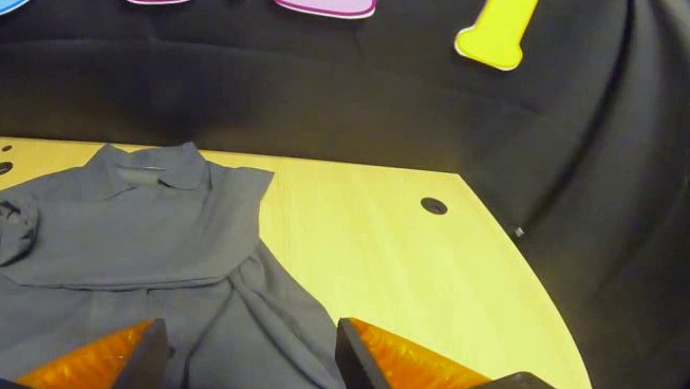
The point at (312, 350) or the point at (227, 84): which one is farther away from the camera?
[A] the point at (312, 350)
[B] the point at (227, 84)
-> [B]
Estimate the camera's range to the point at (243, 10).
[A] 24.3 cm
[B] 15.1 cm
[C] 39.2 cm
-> [C]
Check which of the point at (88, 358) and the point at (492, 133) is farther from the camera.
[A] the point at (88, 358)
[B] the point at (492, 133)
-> [B]
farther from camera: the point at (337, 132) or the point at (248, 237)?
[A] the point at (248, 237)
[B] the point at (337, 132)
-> [B]
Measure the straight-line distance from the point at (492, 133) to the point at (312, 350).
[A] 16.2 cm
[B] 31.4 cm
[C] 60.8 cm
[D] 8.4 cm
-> [C]
